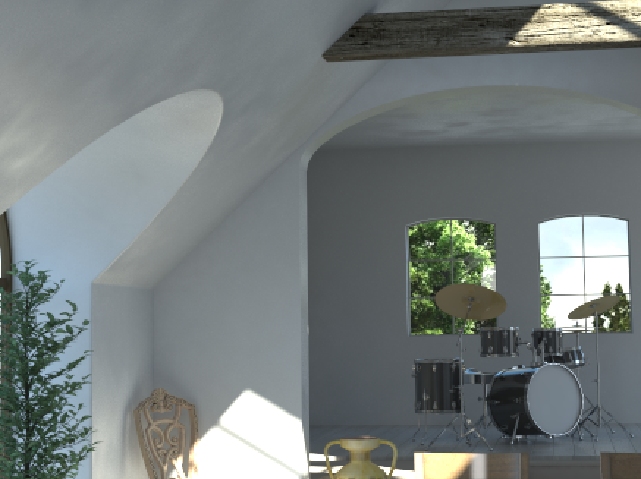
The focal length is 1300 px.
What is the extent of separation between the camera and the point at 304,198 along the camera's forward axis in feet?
29.3

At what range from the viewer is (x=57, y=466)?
25.4 feet

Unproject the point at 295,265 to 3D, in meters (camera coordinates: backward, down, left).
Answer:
(-8.75, 0.18, 0.17)

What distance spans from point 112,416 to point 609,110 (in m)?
5.72

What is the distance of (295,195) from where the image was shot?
8.77 m

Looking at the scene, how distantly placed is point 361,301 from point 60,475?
283 inches

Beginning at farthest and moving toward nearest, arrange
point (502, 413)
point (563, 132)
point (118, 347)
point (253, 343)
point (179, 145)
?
1. point (563, 132)
2. point (502, 413)
3. point (253, 343)
4. point (118, 347)
5. point (179, 145)

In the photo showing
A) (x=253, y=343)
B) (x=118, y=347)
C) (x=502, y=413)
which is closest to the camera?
(x=118, y=347)

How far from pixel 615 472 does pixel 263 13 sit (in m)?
2.75

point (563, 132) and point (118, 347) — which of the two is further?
point (563, 132)

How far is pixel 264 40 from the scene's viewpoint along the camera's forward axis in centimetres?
662

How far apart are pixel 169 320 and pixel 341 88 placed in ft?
6.48

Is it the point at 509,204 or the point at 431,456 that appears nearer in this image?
the point at 431,456

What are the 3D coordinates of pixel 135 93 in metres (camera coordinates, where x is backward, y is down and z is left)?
(-5.93, -0.67, 0.84)

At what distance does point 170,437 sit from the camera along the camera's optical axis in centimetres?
882

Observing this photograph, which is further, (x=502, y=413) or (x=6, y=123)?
(x=502, y=413)

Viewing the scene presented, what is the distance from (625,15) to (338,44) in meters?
1.64

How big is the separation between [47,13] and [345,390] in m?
9.49

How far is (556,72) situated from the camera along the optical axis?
851 cm

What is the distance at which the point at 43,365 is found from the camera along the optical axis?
7.00 meters

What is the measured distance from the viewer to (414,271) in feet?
45.5

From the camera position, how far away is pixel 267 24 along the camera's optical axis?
6.47m

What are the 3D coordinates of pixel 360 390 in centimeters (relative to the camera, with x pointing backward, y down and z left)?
(-1380, 160, -42)
